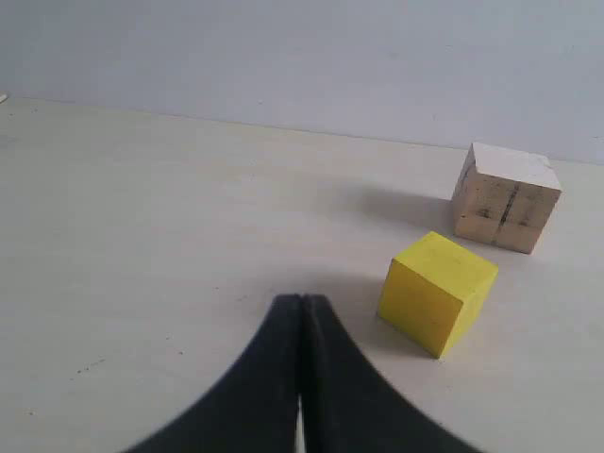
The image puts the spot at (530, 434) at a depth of 309 millimeters.
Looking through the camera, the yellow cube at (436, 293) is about 331 millimeters away.
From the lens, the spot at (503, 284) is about 437 millimeters away.
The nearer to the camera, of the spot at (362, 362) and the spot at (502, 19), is the spot at (362, 362).
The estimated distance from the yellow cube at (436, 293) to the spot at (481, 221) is 179 millimeters.
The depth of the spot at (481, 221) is 479 millimeters.
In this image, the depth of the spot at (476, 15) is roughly 598 millimeters.
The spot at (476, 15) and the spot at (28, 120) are 583 millimeters apart.
